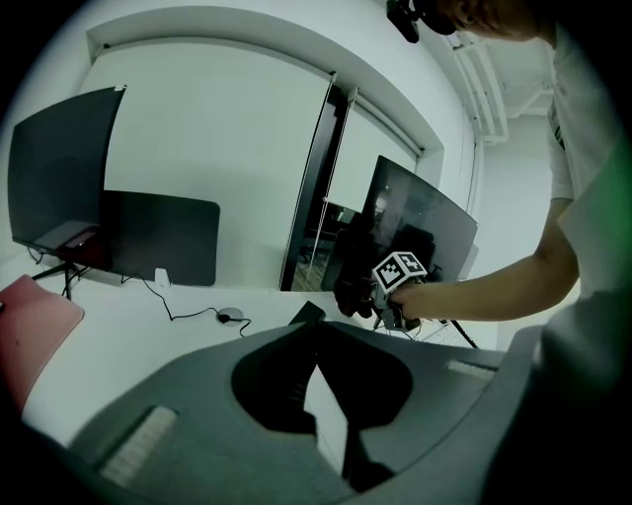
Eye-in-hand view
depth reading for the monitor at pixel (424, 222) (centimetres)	40
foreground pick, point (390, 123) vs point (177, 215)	point (177, 215)
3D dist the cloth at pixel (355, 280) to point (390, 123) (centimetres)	100
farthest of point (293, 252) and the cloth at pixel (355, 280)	point (293, 252)
